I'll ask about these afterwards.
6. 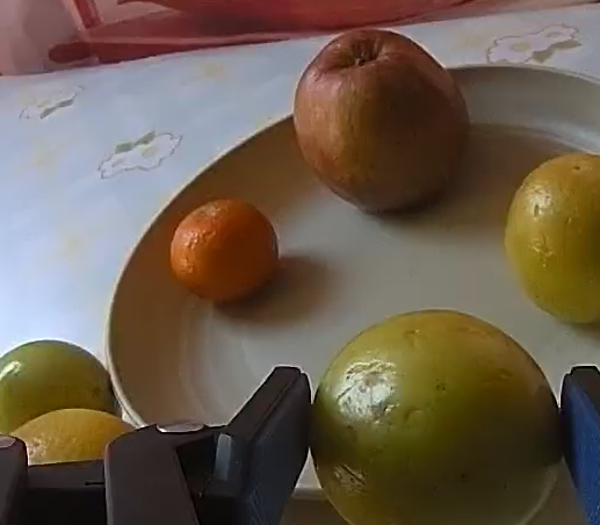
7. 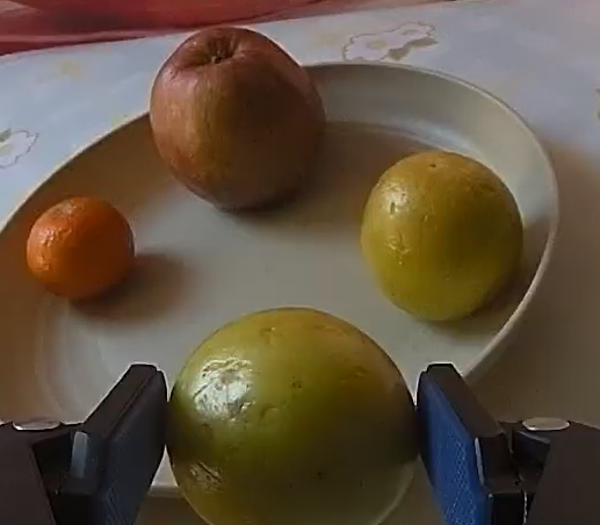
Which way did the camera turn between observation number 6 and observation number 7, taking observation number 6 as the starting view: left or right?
Right
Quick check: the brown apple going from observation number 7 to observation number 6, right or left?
Right
